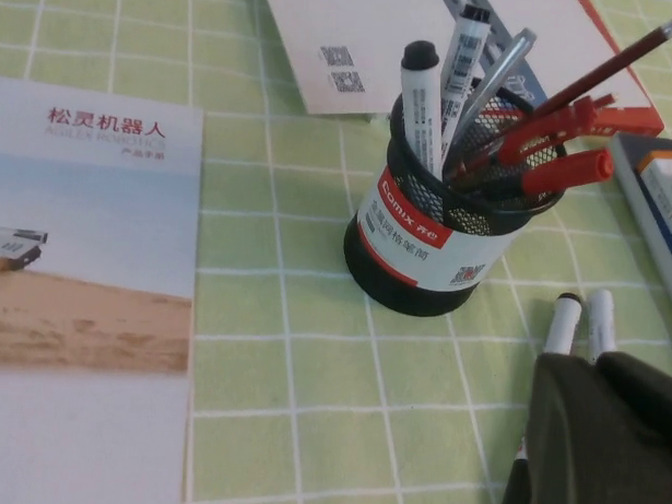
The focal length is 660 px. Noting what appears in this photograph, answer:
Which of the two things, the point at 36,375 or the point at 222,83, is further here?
the point at 222,83

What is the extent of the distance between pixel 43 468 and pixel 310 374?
0.125 m

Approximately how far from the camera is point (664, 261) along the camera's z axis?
42.7cm

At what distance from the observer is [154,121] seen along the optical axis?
402 millimetres

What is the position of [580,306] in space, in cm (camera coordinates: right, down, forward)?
(14.2, 3.2, 38.6)

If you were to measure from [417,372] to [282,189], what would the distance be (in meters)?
0.136

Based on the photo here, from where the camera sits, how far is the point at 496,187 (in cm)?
32.2

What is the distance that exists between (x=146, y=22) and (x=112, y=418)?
0.285 metres

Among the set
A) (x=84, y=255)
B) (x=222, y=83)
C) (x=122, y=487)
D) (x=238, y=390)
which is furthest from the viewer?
(x=222, y=83)

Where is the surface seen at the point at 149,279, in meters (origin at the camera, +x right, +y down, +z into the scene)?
(-0.095, 0.014, 0.337)

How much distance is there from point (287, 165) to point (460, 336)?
0.148 m

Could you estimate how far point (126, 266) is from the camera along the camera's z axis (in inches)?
13.30

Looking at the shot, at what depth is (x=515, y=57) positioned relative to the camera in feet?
1.086

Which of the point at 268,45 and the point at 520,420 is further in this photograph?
the point at 268,45

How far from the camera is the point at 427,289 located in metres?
0.343

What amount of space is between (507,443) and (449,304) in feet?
0.252

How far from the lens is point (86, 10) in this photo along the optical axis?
0.449 m

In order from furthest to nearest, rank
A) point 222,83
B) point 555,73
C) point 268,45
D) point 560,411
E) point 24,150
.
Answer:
1. point 555,73
2. point 268,45
3. point 222,83
4. point 24,150
5. point 560,411

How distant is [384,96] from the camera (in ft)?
1.468

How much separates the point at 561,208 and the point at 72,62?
32.9 cm

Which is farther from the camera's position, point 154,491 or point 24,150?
point 24,150

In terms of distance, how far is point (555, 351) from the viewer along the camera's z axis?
36.1cm

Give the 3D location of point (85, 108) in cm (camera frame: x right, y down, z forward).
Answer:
(-14.8, -8.5, 39.5)
